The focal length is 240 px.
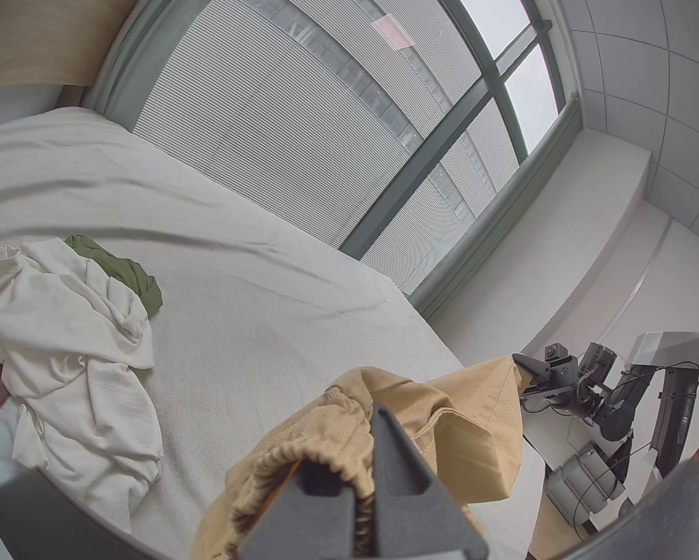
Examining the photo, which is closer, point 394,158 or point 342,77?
point 342,77

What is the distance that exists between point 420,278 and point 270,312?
1589mm

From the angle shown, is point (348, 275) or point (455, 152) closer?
point (348, 275)

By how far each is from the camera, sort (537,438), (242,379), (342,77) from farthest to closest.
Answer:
(537,438)
(342,77)
(242,379)

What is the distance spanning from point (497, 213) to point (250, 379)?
2.02 metres

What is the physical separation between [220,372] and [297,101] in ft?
3.89

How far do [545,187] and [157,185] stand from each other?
2.71m

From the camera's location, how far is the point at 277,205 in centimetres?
120.1

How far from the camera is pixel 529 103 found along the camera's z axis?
4.334 ft

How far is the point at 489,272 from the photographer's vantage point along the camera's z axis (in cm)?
189.5

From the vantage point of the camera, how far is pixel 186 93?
2.382ft

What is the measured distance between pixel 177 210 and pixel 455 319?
2.08 meters

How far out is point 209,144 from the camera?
89.3 centimetres

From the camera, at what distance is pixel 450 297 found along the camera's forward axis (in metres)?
2.00

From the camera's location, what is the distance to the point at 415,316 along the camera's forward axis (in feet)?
4.21

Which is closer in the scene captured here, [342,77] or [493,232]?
[342,77]

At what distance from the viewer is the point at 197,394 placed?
0.23 metres

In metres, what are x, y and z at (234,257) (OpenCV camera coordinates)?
(-0.268, -0.052, 0.522)

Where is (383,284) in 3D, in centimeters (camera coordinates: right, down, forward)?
(20.4, 2.4, 139.6)

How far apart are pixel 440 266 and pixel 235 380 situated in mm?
1787

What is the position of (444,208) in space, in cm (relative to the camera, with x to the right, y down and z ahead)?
(67.3, -51.3, 157.0)

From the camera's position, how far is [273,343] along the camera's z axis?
0.40 m

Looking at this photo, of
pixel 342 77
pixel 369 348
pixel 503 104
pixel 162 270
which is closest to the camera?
pixel 162 270
